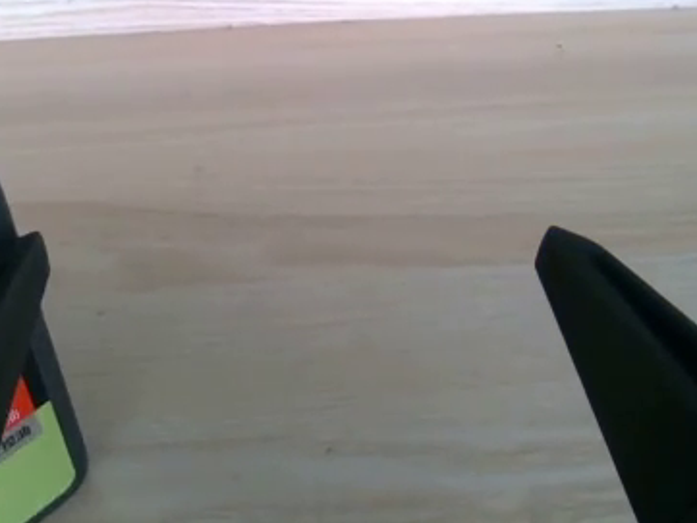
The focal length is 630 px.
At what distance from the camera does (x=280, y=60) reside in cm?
40.8

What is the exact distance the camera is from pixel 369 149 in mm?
324

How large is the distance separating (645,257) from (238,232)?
163 mm

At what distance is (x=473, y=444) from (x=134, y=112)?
0.843ft

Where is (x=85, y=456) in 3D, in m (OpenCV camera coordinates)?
(-0.069, 0.052, 0.158)

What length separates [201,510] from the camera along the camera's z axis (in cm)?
16.5

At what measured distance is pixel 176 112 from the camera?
345mm

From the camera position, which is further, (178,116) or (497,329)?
(178,116)

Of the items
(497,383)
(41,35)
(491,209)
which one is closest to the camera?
(497,383)

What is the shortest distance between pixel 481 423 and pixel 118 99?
274 millimetres

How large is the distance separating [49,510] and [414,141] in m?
0.25

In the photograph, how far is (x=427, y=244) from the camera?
0.27m

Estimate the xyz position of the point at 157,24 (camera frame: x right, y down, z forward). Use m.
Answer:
(-0.137, -0.171, 0.443)

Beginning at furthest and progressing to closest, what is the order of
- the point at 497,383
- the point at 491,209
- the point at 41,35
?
the point at 41,35 > the point at 491,209 > the point at 497,383

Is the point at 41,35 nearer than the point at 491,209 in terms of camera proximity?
No

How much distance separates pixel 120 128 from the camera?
32.7cm

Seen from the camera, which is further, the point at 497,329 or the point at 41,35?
the point at 41,35

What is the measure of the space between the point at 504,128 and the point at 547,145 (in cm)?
2.5

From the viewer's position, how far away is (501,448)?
191mm

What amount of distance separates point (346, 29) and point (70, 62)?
0.19 m

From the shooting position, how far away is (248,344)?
21.3 cm

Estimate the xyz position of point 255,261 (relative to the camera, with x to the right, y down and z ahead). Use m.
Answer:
(-0.037, 0.000, 0.249)

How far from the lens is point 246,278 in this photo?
9.46 inches
